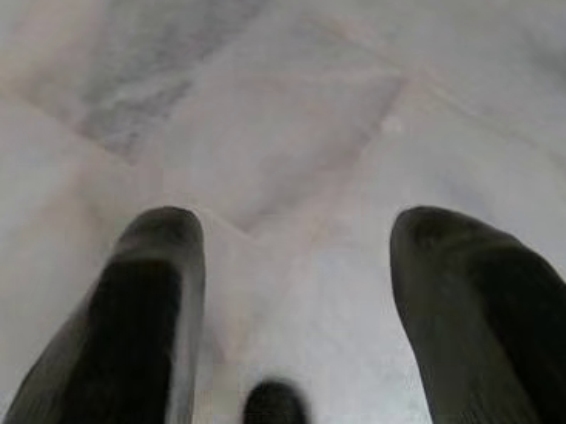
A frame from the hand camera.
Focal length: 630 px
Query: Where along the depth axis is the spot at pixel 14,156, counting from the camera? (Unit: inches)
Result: That's 27.4 in.
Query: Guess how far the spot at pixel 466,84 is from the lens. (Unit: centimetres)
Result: 70.1 cm.
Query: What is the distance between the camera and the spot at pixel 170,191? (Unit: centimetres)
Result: Estimated at 68.6 cm.
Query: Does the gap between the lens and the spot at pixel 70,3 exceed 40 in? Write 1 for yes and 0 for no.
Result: 0
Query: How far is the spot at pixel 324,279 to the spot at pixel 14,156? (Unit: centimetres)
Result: Best guess: 38.2 cm.
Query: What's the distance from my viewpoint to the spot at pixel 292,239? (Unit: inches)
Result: 26.6 in, roughly.
